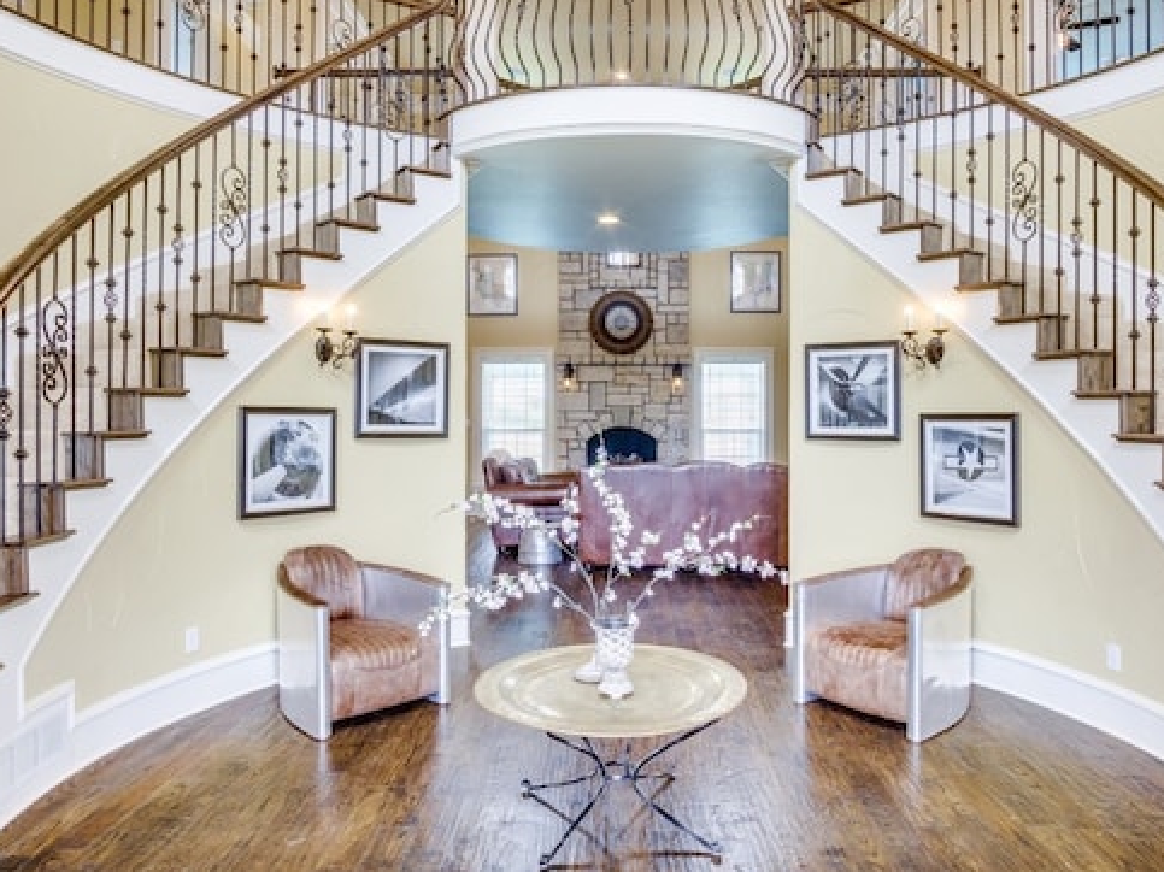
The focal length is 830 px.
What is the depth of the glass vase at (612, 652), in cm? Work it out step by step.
Endpoints: (615, 616), (615, 700)
Actual size ≈ 30.7 cm
Size in pixels = 700 − 616 = 84 px
Depth = focal length × actual size ÷ size in pixels = 830 × 30.7 ÷ 84 = 303.3 cm
